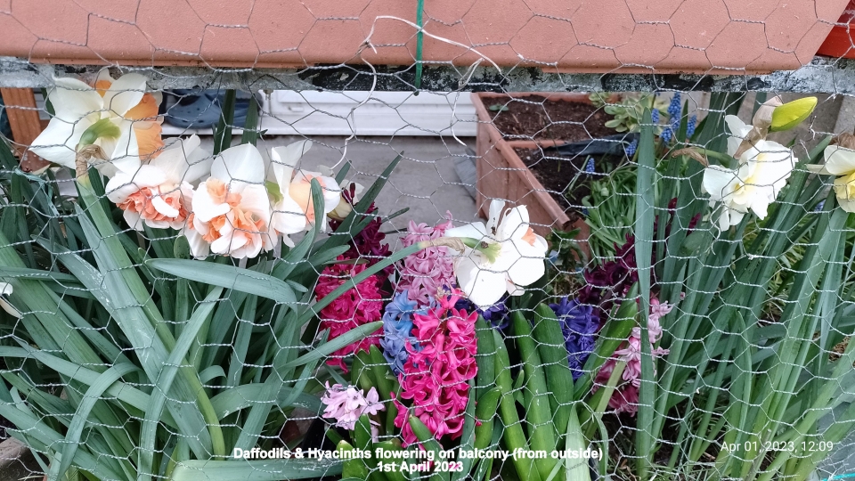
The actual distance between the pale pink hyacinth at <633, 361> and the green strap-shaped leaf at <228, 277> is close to 39 cm.
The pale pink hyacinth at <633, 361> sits 77 cm from the camera.
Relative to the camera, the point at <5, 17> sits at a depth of 53 cm.
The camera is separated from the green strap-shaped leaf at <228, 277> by 63 cm.
